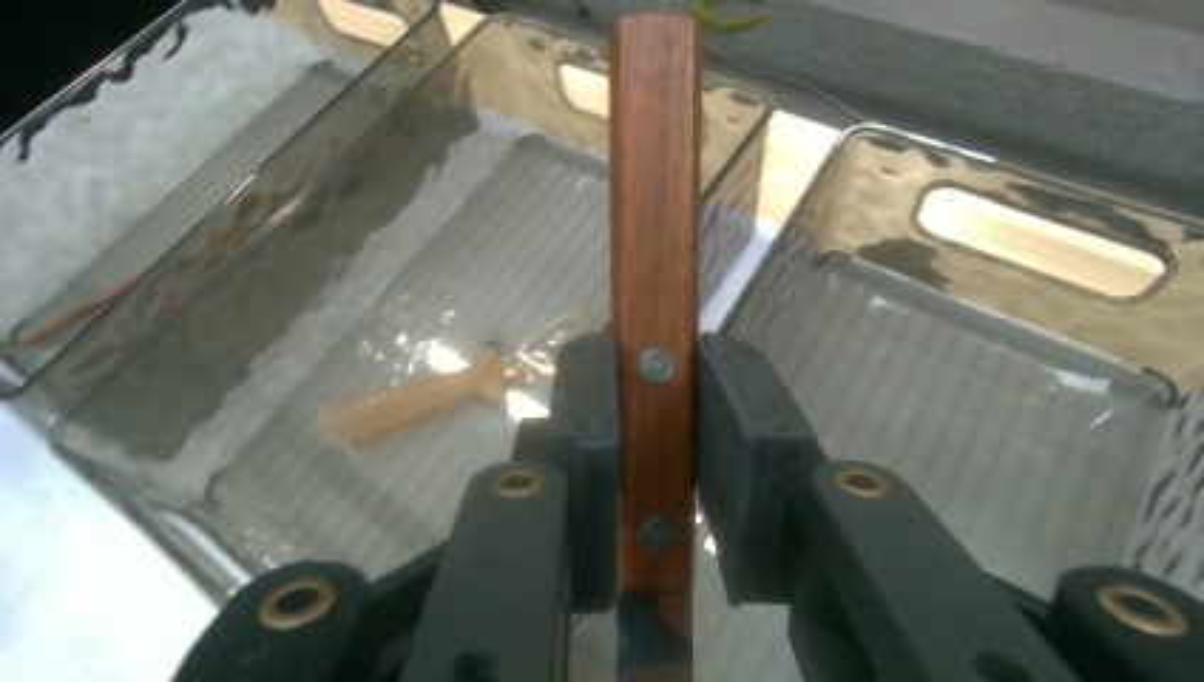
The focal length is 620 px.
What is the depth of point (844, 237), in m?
0.29
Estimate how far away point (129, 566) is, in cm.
26.8
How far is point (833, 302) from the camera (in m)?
0.29
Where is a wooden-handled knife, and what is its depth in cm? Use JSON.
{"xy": [654, 200], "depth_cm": 8.6}
